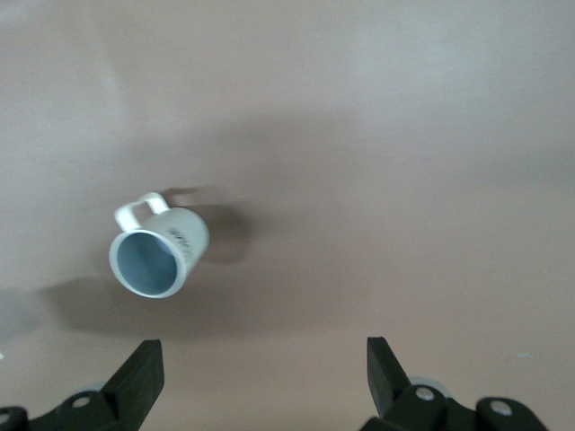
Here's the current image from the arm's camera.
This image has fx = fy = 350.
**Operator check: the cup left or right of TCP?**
Left

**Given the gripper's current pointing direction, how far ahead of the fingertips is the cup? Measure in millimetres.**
Around 277 mm

